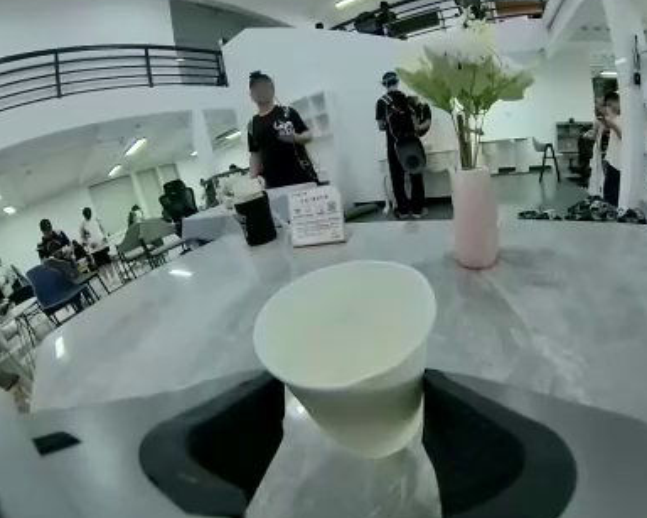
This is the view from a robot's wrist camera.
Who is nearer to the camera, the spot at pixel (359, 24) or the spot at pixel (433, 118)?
The spot at pixel (433, 118).
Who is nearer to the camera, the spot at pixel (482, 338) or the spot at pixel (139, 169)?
The spot at pixel (482, 338).
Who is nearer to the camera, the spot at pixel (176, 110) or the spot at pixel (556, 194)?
The spot at pixel (556, 194).
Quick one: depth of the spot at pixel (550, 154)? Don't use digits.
Three hundred seventeen centimetres.
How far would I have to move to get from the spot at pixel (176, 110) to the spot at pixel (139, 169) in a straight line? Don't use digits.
One hundred forty-six centimetres.
